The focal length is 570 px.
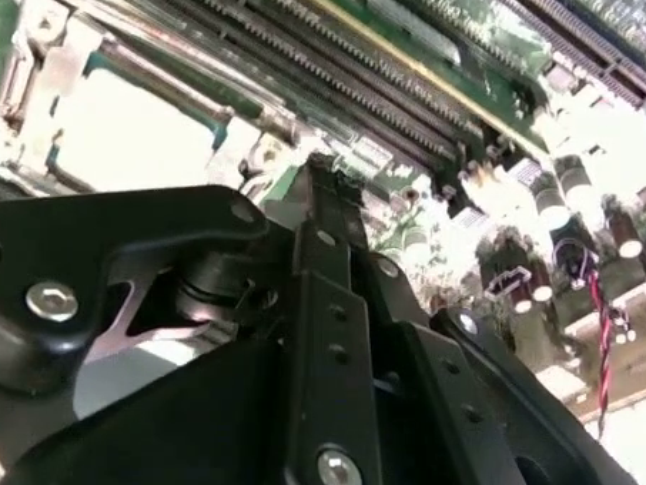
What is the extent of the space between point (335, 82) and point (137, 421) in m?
0.111

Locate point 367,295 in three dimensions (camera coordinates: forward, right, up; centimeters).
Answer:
(11.5, 0.9, -1.1)

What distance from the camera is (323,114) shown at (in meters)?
0.159

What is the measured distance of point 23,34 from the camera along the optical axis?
0.144 meters

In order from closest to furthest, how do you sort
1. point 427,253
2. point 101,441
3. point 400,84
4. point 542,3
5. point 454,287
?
point 101,441, point 542,3, point 400,84, point 427,253, point 454,287

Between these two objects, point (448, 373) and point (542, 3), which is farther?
point (542, 3)

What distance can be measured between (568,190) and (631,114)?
0.024 metres

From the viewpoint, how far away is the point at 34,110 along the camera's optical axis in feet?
0.518

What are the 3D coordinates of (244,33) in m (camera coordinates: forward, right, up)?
(0.142, -0.020, 0.053)

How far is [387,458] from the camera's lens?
0.079 metres

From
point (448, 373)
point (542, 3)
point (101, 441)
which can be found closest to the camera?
point (101, 441)

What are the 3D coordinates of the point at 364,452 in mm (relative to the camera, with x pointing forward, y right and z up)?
(68, 5, -25)

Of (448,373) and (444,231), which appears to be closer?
(448,373)

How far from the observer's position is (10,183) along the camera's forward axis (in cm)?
18.3

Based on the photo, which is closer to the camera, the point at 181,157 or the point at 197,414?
the point at 197,414

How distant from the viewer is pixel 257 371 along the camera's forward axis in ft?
0.266

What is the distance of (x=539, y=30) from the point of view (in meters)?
0.129

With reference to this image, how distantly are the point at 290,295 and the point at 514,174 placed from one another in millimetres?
80

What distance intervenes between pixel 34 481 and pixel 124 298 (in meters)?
0.045

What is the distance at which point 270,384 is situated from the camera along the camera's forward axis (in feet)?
0.264

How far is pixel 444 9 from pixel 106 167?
0.347ft

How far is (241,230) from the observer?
108 millimetres

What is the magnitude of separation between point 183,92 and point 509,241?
11.1cm
